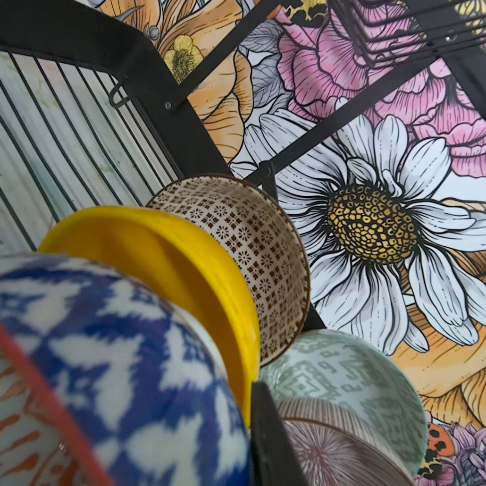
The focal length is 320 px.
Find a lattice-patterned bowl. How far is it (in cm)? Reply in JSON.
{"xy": [218, 201], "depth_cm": 18.1}
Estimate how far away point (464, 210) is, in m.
0.327
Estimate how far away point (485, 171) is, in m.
0.312
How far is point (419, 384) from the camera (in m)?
0.399
